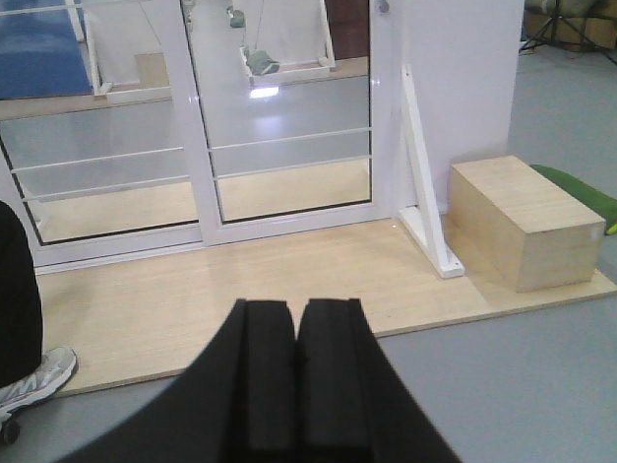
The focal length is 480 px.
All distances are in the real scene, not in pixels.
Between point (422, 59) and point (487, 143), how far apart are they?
41.4 centimetres

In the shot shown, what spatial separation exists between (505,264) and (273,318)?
1.48m

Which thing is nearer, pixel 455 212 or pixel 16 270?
pixel 16 270

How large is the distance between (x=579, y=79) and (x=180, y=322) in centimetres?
300.2

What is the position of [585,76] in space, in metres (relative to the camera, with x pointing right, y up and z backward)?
(1.819, 1.023, -3.203)

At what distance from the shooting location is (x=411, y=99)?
5.306 feet

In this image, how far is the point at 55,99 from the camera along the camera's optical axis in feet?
5.01

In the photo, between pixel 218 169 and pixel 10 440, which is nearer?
pixel 10 440

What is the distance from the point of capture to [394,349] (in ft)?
4.29

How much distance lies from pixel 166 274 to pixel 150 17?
84.4cm

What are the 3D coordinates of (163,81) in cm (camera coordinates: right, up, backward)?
(-46.7, 48.5, -154.5)

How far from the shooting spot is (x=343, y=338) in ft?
0.35

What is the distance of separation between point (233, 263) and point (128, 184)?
46.4 cm

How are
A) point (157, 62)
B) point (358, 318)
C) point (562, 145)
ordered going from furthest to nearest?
point (562, 145) → point (157, 62) → point (358, 318)

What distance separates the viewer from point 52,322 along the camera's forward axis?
4.999ft

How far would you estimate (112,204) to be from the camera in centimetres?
174.7

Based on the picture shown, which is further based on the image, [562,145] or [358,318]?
[562,145]

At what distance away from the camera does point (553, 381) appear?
1.18 meters

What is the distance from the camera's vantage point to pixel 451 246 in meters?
1.67

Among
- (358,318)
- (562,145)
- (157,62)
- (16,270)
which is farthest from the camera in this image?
(562,145)

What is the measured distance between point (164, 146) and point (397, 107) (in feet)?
2.71

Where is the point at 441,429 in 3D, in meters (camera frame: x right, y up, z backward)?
(0.290, -0.434, -1.095)

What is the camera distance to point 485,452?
3.420 feet
